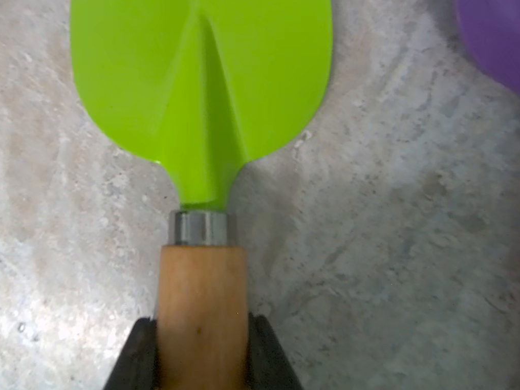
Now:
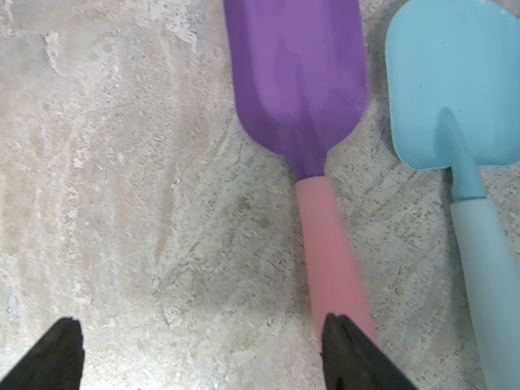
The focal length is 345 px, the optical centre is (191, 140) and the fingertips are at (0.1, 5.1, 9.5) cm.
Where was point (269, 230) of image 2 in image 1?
[482, 238]
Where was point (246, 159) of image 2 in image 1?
[443, 102]
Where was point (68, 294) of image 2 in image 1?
[114, 312]
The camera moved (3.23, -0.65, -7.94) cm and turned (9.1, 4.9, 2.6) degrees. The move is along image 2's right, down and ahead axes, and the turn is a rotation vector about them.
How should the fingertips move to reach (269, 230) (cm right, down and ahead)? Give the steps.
Match in image 1: (482, 238)
Lens distortion: small
With the camera's turn undone = (482, 238) rotated by (-9.1, -4.9, -2.6) degrees = (454, 279)
Parallax in x = 454 - 269 = 185 px
Pixels from centre = 454 - 191 = 263 px
Depth = (focal length * move right - pixels from centre * move ahead) / parallax = (345 * 3.23 - 263 * (-7.94)) / 185 = (1114.35 - (-2088.22)) / 185 = 3202.57 / 185 = 17.3 cm
Right of the camera ≈ 3.9 cm
Down from the camera ≈ 4.2 cm
Offset = (right, down, depth) - fingertips = (3.9, 4.2, 17.3) - (0.1, 5.1, 9.5) = (3.8, -0.9, 7.8) cm
Between the fingers? no
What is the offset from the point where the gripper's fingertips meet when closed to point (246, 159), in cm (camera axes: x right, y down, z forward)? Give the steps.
Match in image 1: (443, 102)
Lens distortion: small
With the camera's turn undone = (443, 102) rotated by (-9.1, -4.9, -2.6) degrees = (398, 148)
Parallax in x = 398 - 246 = 152 px
Pixels from centre = 398 - 191 = 207 px
Depth = (focal length * move right - pixels from centre * move ahead) / parallax = (345 * 3.23 - 207 * (-7.94)) / 152 = (1114.35 - (-1643.58)) / 152 = 2757.93 / 152 = 18.1 cm
Right of the camera = (x - centre x) * depth / focal length = (246 - 191) * 18.1 / 345 = 2.9 cm
Down from the camera = (y - centre y) * depth / focal length = (159 - 140) * 18.1 / 345 = 1.0 cm
Offset = (right, down, depth) - fingertips = (2.9, 1.0, 18.1) - (0.1, 5.1, 9.5) = (2.8, -4.1, 8.6) cm
Between the fingers? no
